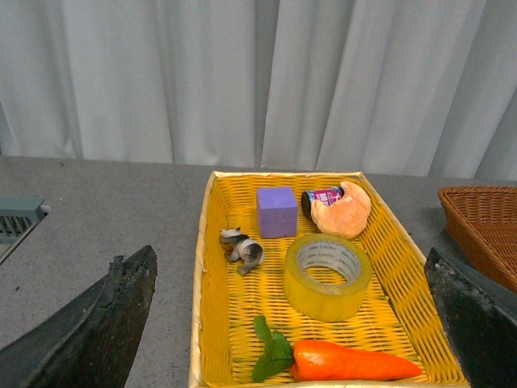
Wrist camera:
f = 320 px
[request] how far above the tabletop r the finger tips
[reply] The fingertips are 0.274 m off the tabletop.
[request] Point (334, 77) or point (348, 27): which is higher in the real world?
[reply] Of point (334, 77) and point (348, 27), point (348, 27) is higher.
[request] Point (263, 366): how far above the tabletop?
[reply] Measured up from the tabletop, point (263, 366) is at 0.031 m.
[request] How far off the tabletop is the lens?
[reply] The lens's height over the tabletop is 0.344 m.
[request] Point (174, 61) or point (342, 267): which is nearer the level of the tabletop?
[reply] Of point (174, 61) and point (342, 267), point (342, 267) is lower.
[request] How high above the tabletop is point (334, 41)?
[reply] Relative to the tabletop, the height of point (334, 41) is 0.267 m.
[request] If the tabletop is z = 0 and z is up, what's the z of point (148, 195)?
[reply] Point (148, 195) is 0.000 m above the tabletop.
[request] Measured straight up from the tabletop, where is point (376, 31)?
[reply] Relative to the tabletop, the height of point (376, 31) is 0.290 m.
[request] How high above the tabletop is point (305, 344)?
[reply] Measured up from the tabletop, point (305, 344) is at 0.045 m.
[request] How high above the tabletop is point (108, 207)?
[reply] Relative to the tabletop, the height of point (108, 207) is 0.000 m.
